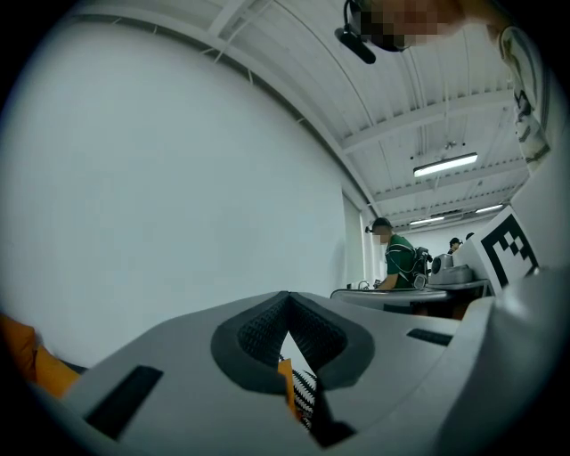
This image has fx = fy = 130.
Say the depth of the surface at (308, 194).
114.5 cm.
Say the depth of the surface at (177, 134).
45.8 cm.
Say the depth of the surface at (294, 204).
98.2 cm.
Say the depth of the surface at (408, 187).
237.9 cm.
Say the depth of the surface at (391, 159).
182.2 cm.
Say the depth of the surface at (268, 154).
86.9 cm.
